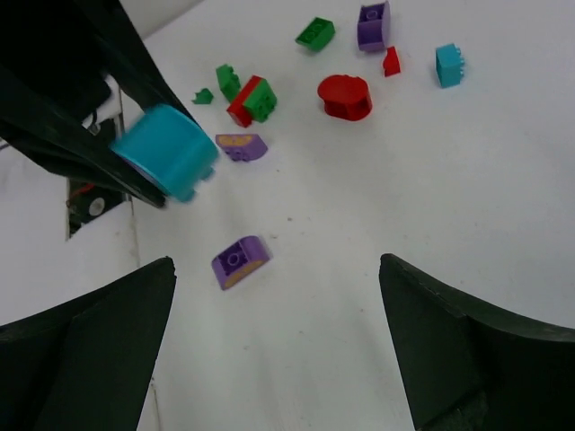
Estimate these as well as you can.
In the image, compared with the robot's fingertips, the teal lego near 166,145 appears higher.
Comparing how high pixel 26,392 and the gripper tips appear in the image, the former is lower.
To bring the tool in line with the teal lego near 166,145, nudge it left.
